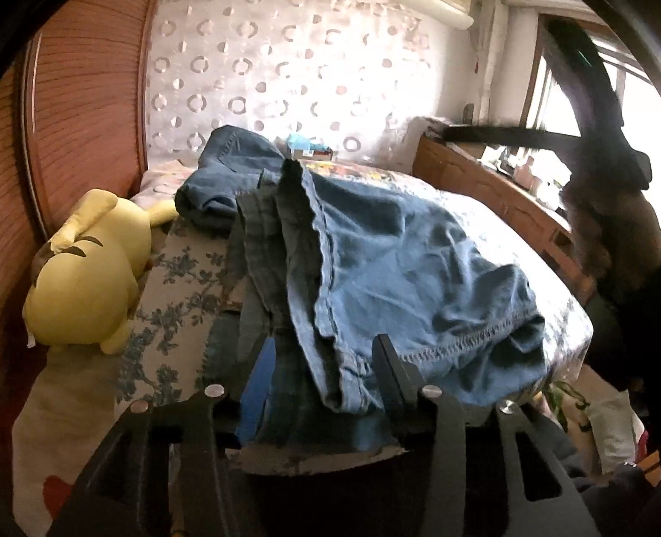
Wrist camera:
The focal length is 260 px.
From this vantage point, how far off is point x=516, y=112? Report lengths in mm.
1404 millimetres
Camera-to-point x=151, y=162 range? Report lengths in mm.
1615 millimetres
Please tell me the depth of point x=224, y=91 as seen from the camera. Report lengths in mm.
1469 millimetres
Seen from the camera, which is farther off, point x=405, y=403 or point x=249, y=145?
point x=249, y=145
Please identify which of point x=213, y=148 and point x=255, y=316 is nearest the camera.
point x=255, y=316
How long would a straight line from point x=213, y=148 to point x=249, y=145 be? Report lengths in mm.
64 millimetres
